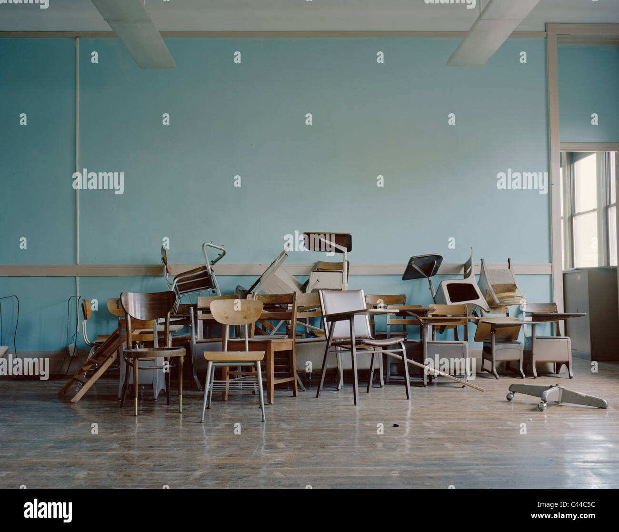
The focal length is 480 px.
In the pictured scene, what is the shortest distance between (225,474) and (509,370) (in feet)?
16.0

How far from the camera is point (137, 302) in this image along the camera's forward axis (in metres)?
4.26

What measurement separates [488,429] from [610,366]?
462cm

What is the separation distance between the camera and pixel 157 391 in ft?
15.2

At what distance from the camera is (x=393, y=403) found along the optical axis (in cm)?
434

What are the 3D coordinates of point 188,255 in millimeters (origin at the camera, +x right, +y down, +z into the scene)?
(-1713, -155, 6754)

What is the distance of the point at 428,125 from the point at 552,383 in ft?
12.7

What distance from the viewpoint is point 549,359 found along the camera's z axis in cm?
579

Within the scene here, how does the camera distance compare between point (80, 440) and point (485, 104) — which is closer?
point (80, 440)

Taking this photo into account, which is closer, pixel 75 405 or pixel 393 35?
pixel 75 405

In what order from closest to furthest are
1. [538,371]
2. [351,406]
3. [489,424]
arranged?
[489,424]
[351,406]
[538,371]

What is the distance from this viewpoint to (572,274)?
26.7 ft

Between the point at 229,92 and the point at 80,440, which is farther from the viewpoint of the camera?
the point at 229,92

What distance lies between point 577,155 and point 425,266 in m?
5.83

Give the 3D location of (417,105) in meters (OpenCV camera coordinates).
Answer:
(1.58, -2.34, 6.98)

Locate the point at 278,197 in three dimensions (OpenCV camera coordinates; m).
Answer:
(-0.45, -0.98, 6.85)

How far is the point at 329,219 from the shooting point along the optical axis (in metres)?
6.84

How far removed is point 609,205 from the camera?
8727 millimetres

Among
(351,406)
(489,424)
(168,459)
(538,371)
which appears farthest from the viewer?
(538,371)

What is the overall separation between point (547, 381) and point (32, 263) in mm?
6872

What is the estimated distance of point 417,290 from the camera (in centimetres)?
680

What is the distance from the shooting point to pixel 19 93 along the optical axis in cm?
686

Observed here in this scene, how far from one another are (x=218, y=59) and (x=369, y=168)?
2.71 meters
